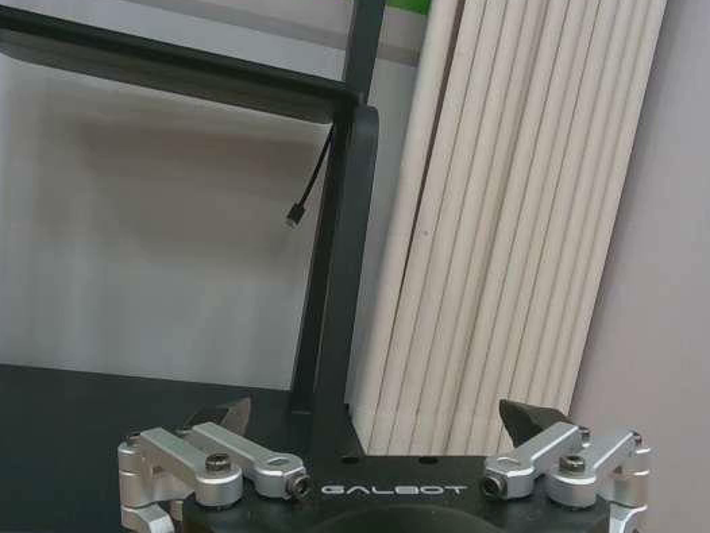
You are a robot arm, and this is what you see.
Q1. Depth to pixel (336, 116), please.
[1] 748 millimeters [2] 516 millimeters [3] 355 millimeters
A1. 1

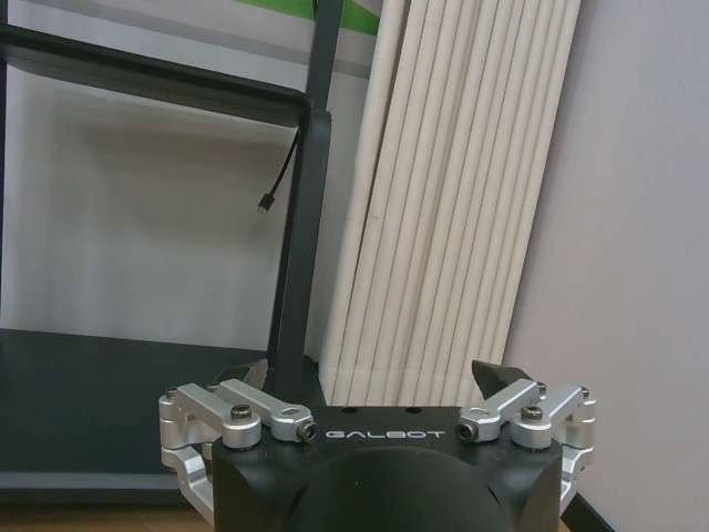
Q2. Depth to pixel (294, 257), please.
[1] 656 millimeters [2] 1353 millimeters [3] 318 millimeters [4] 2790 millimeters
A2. 1

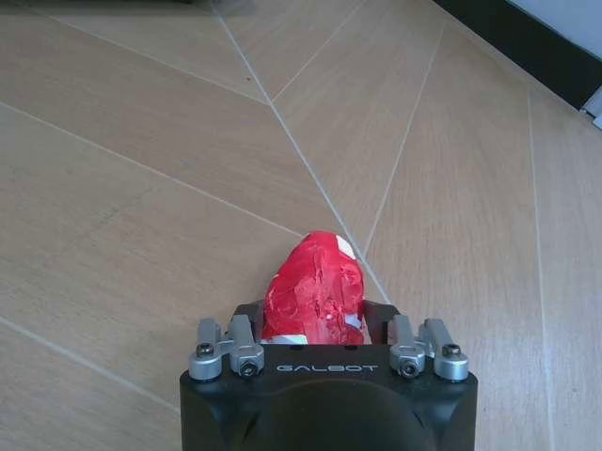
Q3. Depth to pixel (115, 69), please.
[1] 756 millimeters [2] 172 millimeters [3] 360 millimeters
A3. 3

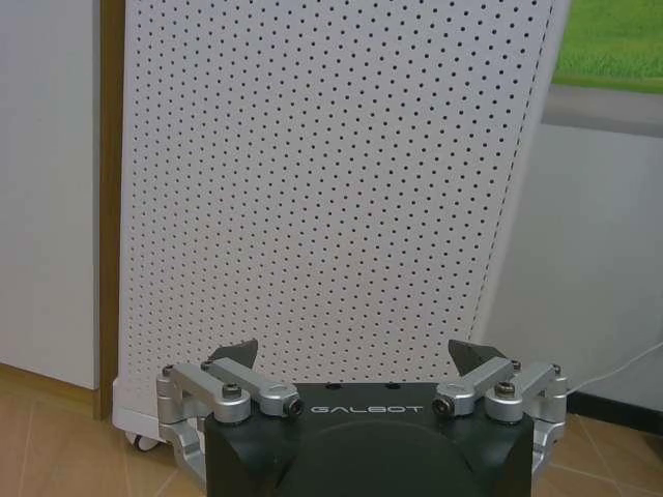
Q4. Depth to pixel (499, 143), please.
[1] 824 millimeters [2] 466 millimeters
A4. 2

